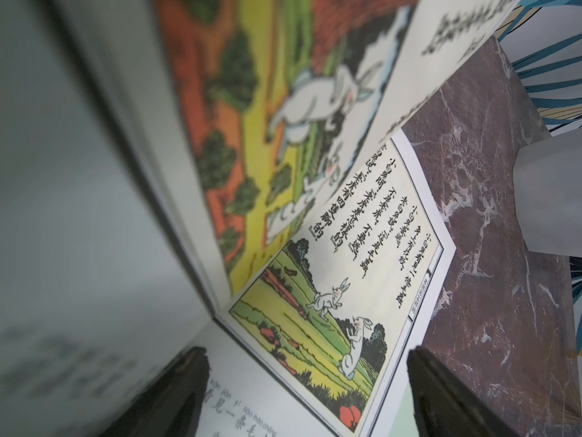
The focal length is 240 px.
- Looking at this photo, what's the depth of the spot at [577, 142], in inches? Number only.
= 11.2
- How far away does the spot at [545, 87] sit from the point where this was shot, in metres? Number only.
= 0.426
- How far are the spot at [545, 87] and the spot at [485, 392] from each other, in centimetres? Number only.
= 52.2
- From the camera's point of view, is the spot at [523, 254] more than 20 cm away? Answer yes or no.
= yes
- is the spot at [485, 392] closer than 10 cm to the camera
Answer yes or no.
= no
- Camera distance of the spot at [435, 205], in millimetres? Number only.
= 210
